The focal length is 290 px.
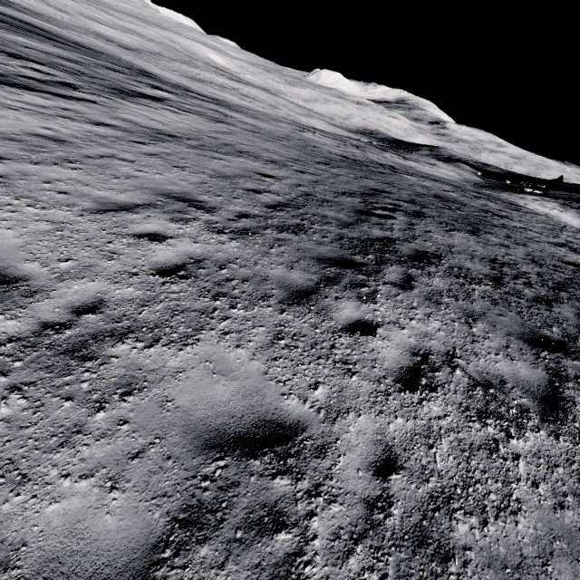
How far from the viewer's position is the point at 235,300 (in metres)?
4.62

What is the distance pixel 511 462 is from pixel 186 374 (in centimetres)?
406

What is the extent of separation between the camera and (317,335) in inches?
173

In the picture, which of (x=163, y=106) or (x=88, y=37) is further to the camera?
(x=88, y=37)

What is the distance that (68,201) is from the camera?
18.1ft

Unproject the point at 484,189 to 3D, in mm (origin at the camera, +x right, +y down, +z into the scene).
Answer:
(18517, -9539, 27625)

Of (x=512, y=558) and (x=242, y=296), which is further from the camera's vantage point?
(x=242, y=296)

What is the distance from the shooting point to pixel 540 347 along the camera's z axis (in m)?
5.38

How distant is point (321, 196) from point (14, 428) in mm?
9395

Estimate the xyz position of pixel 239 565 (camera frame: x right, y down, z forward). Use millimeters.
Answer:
(-396, 2167, 2285)

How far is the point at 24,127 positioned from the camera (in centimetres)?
765

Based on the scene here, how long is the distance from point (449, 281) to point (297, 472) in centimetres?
572

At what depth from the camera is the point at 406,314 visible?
207 inches

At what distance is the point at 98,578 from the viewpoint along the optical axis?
2053 millimetres

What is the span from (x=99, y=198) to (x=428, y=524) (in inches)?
291

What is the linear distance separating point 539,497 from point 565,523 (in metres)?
0.27

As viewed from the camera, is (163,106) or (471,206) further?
(471,206)

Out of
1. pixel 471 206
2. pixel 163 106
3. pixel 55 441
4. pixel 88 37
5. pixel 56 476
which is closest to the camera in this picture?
pixel 56 476

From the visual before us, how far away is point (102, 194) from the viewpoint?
6.09m

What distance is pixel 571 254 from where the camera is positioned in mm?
12625

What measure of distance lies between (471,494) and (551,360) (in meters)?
3.50

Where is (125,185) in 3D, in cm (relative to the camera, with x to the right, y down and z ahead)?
(-379, -241, 669)

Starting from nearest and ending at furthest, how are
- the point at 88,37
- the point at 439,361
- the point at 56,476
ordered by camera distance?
the point at 56,476 → the point at 439,361 → the point at 88,37
